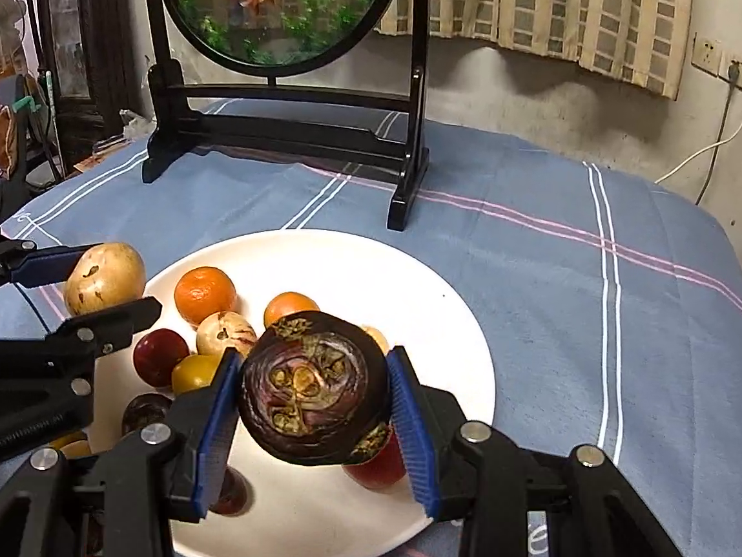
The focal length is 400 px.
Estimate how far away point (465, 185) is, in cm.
42.2
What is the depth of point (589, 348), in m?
0.237
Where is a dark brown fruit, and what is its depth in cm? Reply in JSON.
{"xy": [314, 401], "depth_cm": 9.7}
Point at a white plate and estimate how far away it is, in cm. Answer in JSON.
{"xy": [310, 521], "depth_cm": 17.5}
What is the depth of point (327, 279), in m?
0.308
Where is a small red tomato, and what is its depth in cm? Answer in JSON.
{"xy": [159, 352], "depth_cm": 22.7}
